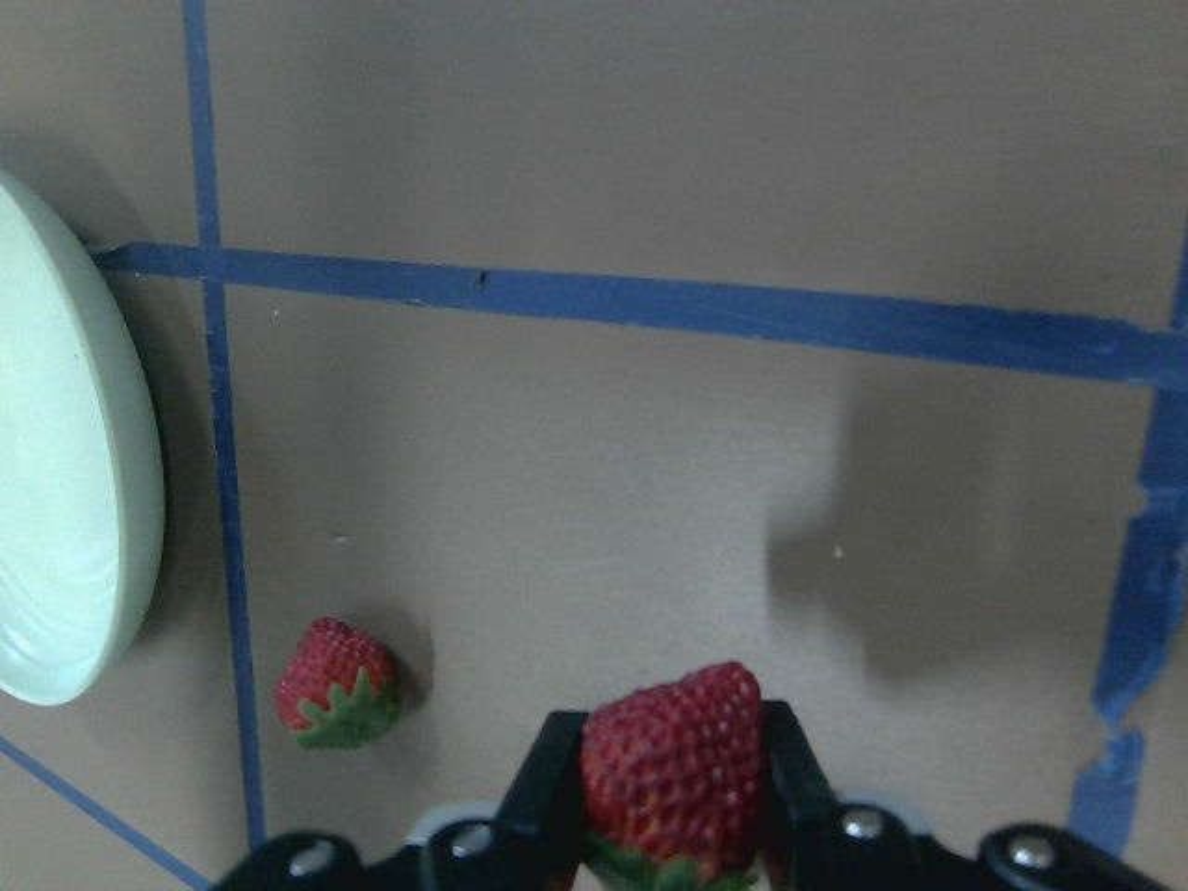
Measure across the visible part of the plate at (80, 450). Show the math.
Real size ≈ 14.5 cm
Opposite edges: (81, 247), (81, 693)
Size in pixels = 693 - 247 = 446 px
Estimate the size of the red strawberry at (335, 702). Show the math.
Real size ≈ 3.1 cm
Opposite edges: (314, 747), (369, 636)
Size in pixels = √((369 - 314)² + (747 - 636)²) = 124 px
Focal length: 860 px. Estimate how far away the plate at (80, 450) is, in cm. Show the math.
Depth = focal length × real size / size in pixels = 860 × 14.5 / 446 = 28.0 cm
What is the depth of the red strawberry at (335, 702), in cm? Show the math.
Depth = focal length × real size / size in pixels = 860 × 3.1 / 124 = 21.5 cm
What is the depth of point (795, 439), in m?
0.166
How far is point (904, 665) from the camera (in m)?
0.163
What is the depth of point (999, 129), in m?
0.137
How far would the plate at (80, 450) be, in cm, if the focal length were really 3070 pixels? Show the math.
Depth = focal length × real size / size in pixels = 3070 × 14.5 / 446 = 99.8 cm
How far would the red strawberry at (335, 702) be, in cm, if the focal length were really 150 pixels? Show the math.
Depth = focal length × real size / size in pixels = 150 × 3.1 / 124 = 3.8 cm
